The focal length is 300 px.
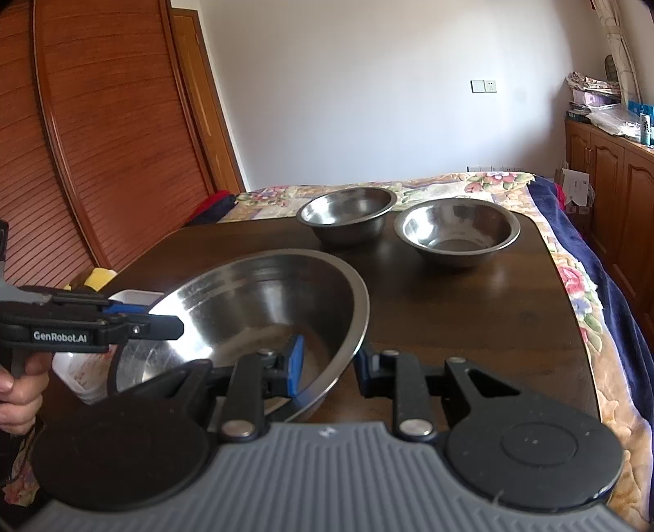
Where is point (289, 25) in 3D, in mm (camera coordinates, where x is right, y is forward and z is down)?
(-271, 1562, -1683)

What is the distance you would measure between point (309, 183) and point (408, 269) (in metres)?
2.055

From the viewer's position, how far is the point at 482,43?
1.271m

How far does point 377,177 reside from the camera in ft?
6.667

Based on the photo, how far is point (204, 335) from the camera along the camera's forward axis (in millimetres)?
183

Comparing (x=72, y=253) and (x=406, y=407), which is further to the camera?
(x=72, y=253)

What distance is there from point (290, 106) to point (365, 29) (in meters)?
0.769

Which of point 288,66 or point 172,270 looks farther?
point 288,66

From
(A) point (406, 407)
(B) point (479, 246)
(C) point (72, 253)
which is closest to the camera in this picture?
(A) point (406, 407)

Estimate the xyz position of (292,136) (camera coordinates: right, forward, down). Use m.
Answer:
(-0.271, 2.057, -0.984)

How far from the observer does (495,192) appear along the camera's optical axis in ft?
3.266

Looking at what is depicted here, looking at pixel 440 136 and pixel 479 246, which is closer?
pixel 479 246

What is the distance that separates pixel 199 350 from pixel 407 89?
196.1 cm

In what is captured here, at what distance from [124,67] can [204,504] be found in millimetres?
1364

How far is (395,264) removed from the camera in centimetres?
30.7

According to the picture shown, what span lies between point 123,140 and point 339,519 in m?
1.247

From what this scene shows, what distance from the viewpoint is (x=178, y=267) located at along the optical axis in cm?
42.8

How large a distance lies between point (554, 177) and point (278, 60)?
1.980 meters

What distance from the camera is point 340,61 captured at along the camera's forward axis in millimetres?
1643

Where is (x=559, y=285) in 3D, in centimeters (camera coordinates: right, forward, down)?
(21.0, 22.0, 1.3)

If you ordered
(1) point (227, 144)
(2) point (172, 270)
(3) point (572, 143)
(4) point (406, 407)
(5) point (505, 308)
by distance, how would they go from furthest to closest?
(1) point (227, 144)
(3) point (572, 143)
(2) point (172, 270)
(5) point (505, 308)
(4) point (406, 407)

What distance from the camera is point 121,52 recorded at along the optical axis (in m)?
0.740

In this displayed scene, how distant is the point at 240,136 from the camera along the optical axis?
2181mm
